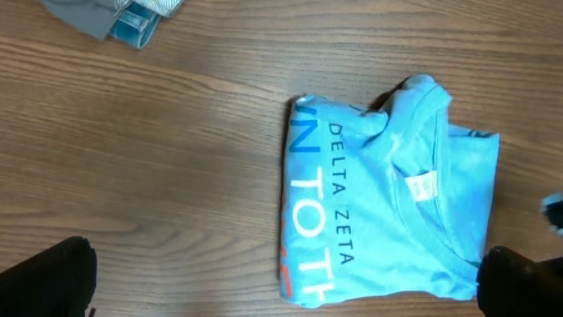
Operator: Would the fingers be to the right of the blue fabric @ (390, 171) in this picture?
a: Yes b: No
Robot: b
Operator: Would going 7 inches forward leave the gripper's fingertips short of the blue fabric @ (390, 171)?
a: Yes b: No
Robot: a
